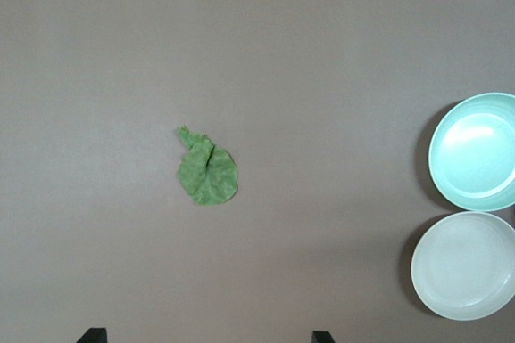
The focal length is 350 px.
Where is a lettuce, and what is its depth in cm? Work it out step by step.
Position in the image: (207, 174)
Edges: (207, 137), (207, 205)
Span in the image = 205 − 137 = 68 px
Real span ≈ 12.0 cm
Distance = focal length × real span / span in the image = 350 × 12.0 / 68 = 61.8 cm
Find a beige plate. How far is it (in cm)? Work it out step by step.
Position in the image: (466, 265)
Edges: (462, 212), (462, 320)
Span in the image = 320 − 212 = 108 px
Real span ≈ 19.7 cm
Distance = focal length × real span / span in the image = 350 × 19.7 / 108 = 63.8 cm
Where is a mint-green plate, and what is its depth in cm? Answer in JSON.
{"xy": [476, 151], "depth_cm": 59.6}
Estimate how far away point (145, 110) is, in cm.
60.9
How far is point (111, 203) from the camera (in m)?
0.631
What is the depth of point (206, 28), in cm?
58.9
